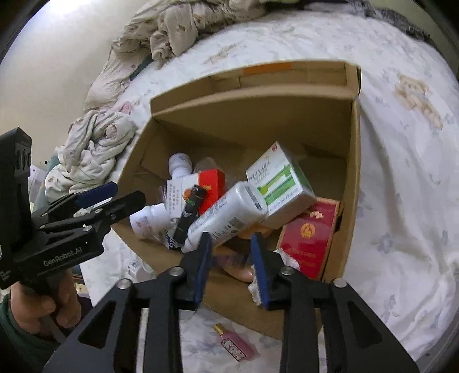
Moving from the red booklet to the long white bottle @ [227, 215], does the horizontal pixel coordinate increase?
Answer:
No
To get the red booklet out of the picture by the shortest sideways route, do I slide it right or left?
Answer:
Right
